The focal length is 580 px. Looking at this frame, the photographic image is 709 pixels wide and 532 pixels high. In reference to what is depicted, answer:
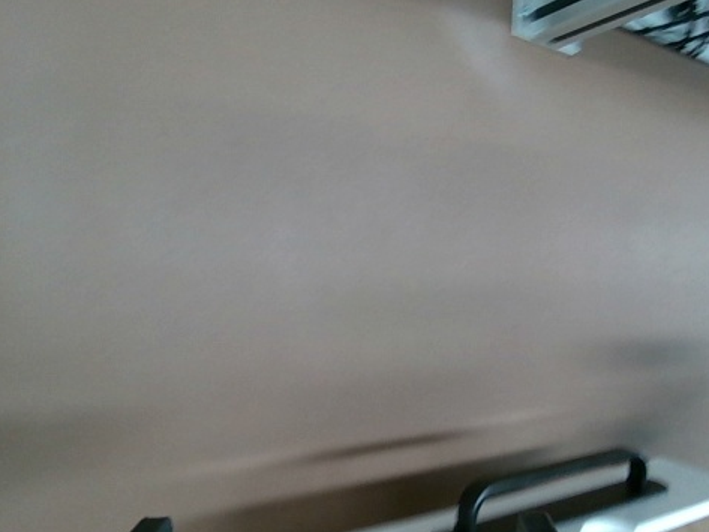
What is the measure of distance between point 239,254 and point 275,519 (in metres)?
0.204

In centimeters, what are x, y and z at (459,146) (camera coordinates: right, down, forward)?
(9.1, -10.3, 50.7)

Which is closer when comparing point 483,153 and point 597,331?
point 483,153

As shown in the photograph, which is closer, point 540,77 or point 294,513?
point 294,513

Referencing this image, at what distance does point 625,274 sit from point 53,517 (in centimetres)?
57.0

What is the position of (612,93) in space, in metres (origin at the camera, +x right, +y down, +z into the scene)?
(0.266, -0.178, 0.597)

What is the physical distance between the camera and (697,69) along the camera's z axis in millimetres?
665

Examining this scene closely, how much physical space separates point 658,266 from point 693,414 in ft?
0.680

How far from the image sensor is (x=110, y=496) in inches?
14.95

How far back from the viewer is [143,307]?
15.28 inches

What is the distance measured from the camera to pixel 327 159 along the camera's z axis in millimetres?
448

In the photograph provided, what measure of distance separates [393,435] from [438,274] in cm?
14.2

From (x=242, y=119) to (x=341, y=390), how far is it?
0.216 metres

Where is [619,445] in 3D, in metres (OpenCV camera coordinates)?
(0.300, 0.203, 0.628)

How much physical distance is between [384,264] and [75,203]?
0.226 m

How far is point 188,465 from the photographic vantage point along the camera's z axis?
404 mm

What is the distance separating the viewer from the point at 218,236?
41.0 cm

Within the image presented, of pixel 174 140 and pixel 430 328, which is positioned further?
pixel 430 328

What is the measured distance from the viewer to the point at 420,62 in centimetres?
48.6

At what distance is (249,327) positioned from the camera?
1.388ft

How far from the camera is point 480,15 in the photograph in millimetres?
513

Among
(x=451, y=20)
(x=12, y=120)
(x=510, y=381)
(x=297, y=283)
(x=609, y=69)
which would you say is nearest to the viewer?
(x=12, y=120)

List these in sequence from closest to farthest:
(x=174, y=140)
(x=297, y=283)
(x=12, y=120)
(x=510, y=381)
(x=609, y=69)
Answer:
(x=12, y=120) → (x=174, y=140) → (x=297, y=283) → (x=510, y=381) → (x=609, y=69)
